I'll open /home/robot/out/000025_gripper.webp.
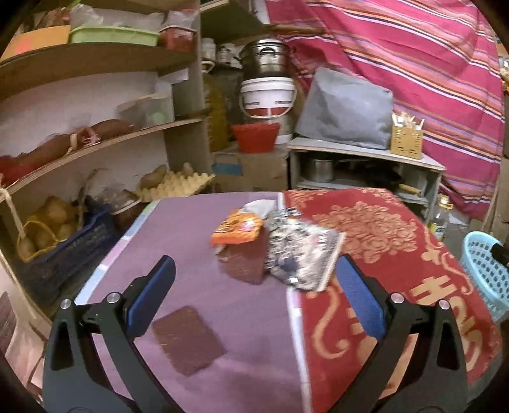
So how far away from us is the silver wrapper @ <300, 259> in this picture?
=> 24.9 centimeters.
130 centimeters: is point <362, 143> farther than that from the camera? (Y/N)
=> N.
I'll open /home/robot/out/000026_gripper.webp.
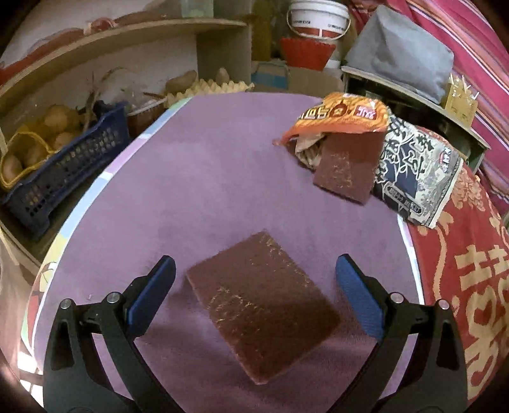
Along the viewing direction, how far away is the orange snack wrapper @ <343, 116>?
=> 15.0 centimeters.
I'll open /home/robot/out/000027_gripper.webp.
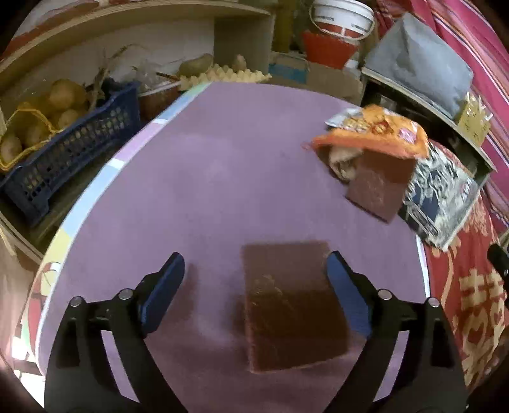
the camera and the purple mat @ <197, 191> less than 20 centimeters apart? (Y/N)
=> Y.
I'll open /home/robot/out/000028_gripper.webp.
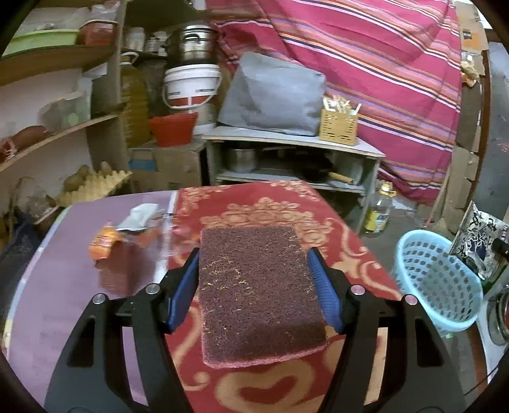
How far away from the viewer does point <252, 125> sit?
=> 87.1 centimeters.
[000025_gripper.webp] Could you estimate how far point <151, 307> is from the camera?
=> 7.3 centimeters.
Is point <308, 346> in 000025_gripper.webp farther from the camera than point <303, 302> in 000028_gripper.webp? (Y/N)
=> Y.
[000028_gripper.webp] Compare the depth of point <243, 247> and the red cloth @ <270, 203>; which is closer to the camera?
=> Point <243, 247>.
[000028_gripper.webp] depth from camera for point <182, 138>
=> 75.1 centimeters.
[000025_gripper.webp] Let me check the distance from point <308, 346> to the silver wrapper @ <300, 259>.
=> 11.6 centimeters.
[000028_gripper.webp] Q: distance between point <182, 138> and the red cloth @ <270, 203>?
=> 54.1 centimeters.
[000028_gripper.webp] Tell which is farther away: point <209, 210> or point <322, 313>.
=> Point <209, 210>.
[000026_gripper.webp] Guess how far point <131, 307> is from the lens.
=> 6.0 centimeters.
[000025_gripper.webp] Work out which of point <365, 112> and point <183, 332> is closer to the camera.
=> Point <183, 332>.
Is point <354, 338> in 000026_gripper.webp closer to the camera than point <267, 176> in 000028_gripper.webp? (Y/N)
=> Y.
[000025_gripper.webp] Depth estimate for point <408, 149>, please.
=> 63.5 centimeters.
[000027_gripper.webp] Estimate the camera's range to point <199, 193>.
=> 16.9 centimeters.
